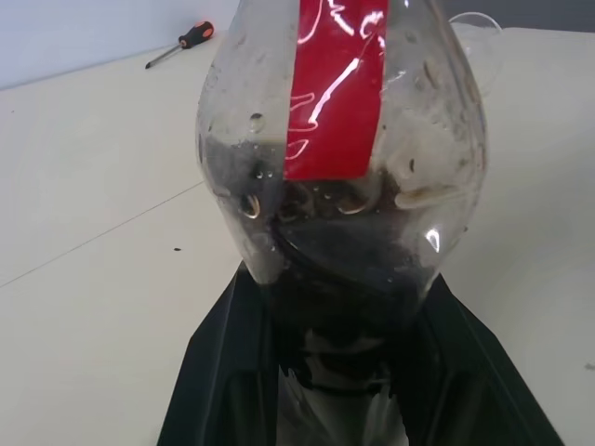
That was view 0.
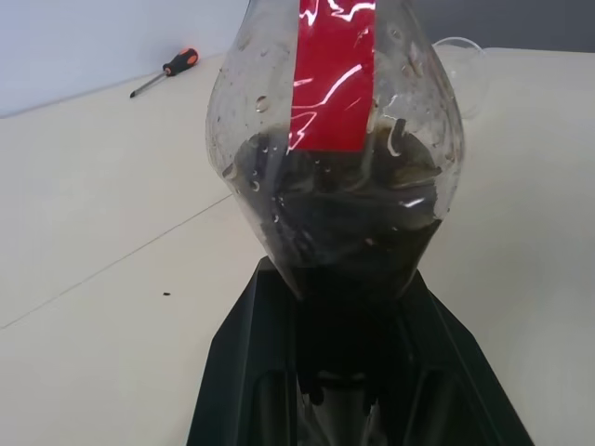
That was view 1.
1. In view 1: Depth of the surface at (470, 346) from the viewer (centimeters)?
6.4
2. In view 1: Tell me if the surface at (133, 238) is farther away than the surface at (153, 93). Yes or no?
no
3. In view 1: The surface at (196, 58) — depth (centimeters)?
60.0
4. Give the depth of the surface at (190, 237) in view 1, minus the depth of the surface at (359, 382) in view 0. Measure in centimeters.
16.0
